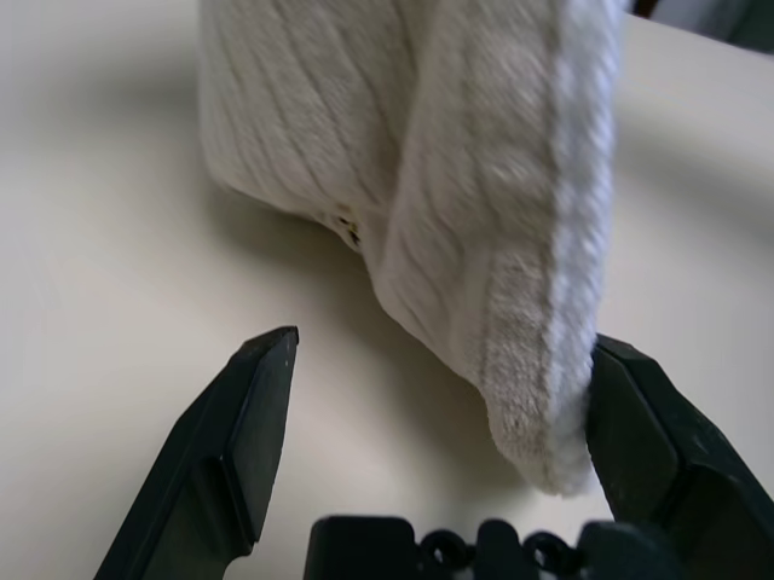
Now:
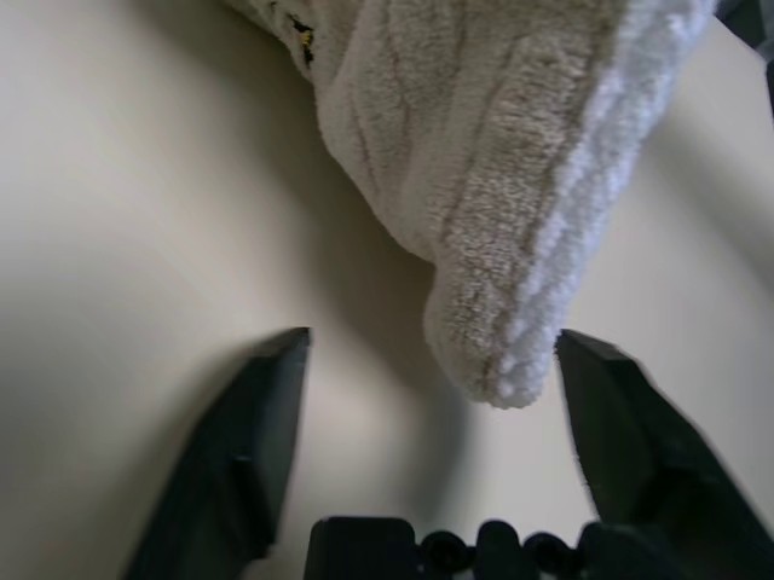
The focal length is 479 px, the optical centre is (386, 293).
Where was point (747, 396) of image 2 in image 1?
out of view
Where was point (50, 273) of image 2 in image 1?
hidden
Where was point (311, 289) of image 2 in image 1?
[388, 417]
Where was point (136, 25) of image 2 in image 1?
[221, 246]
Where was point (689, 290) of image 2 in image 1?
[762, 316]
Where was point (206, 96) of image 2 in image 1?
[278, 283]
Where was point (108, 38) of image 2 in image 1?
[204, 262]
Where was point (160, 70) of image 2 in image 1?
[243, 274]
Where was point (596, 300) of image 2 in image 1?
[658, 354]
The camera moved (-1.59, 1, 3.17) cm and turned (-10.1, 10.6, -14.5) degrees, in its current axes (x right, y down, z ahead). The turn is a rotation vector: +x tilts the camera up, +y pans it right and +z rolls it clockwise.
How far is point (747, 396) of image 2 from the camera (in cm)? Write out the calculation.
Same point in image 1: out of view, so can't triangulate
Depth by eye: about 23.6 cm
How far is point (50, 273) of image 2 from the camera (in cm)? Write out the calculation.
Same point in image 1: hidden, so can't triangulate
Depth by eye: about 11.2 cm
